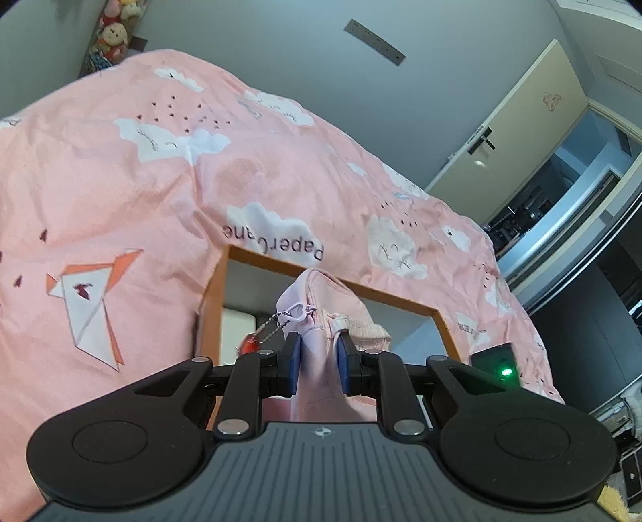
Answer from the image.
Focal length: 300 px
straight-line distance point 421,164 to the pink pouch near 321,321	215 cm.
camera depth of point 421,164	201 cm.
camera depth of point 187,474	4 cm.
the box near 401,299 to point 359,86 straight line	173 cm.
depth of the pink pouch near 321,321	15 cm.
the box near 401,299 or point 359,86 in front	The box near 401,299.
